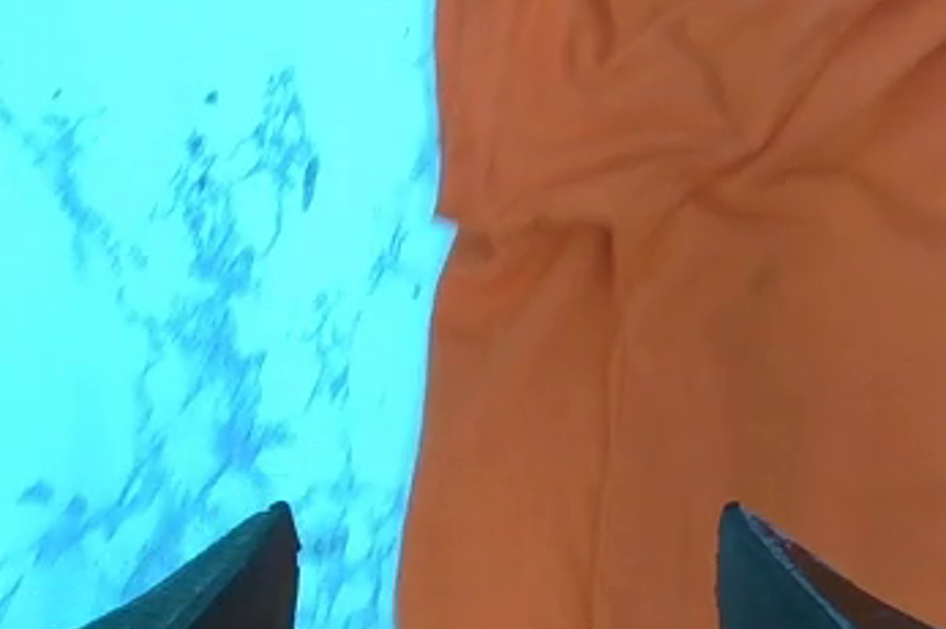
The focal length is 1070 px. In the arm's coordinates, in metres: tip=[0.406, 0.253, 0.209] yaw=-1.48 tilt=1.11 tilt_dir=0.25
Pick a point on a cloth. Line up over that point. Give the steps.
Cloth: pixel (742, 415)
Spot straight below the gripper: (710, 584)
Gap right in the picture ≈ 0.014 m
Gap up in the picture ≈ 0.052 m
Picture right, in the arm's axes = (cos(yaw), sin(yaw)) = (cos(-1.48), sin(-1.48)) = (0.091, -0.996)
Picture up, in the arm's axes = (-sin(yaw), cos(yaw)) = (0.996, 0.091)
Move = gap right × picture right + gap up × picture up = 0.014 × (0.091, -0.996) + 0.052 × (0.996, 0.091) = (0.053, -0.009) m
New position = tip + move = (0.406, 0.253) + (0.053, -0.009) = (0.459, 0.244) m
Length of the move = √(0.053² + (-0.009)²) = 0.054 m
Lined up before the move (within 0.02 m)? 0.054 ≥ 0.02, so no
